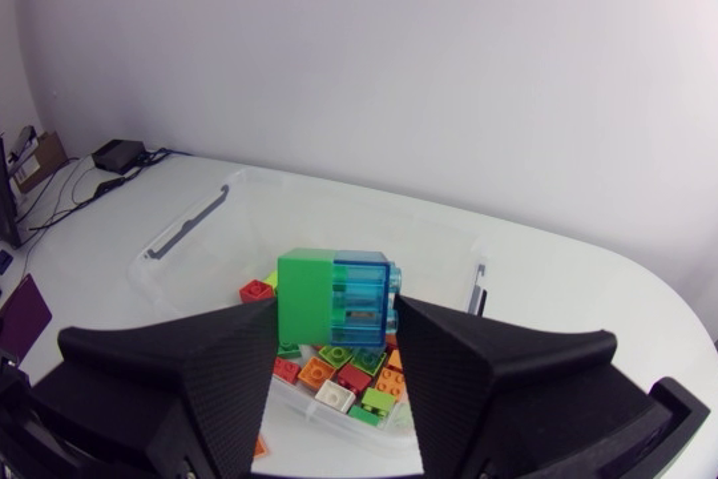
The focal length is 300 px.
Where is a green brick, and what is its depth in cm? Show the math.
Pixel: (305, 265)
Edges: (278, 295), (331, 297)
Size in the image = √((331 − 278)² + (297 − 295)²) = 53 px
Actual size ≈ 2.2 cm
Depth = focal length × actual size / size in the image = 300 × 2.2 / 53 = 12.5 cm
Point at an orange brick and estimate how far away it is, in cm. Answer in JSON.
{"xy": [317, 371], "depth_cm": 30.6}
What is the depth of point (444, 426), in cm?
6.8
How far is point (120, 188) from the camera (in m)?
0.682
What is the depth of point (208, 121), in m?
0.681
